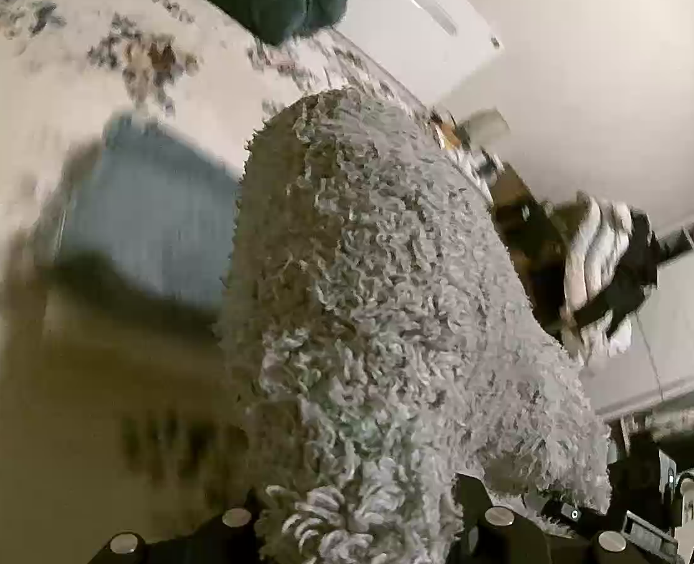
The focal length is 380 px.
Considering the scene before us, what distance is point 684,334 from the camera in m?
1.74

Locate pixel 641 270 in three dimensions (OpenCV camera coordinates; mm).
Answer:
(1433, -120, 1476)

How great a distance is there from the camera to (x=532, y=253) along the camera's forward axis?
1718 millimetres

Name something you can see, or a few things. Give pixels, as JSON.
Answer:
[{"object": "towel", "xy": [379, 326]}, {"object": "folded blue cloth", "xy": [155, 220]}, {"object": "bed", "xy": [19, 127]}]

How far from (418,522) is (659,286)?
283.0 cm

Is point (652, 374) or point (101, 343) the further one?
point (652, 374)

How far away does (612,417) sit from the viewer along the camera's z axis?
1.93 metres

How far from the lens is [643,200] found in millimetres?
1914

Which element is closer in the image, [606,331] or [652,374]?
[606,331]

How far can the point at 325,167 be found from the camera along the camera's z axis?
0.321 feet

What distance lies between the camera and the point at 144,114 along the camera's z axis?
39.7cm

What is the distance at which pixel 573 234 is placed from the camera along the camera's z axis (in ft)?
5.29

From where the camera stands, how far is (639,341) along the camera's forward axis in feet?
6.45

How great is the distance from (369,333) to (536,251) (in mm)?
1868

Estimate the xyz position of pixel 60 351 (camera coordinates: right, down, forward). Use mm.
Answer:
(-224, 43, 233)

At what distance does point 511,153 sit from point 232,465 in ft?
6.36

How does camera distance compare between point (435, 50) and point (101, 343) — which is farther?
point (435, 50)

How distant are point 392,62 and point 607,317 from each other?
4.715ft
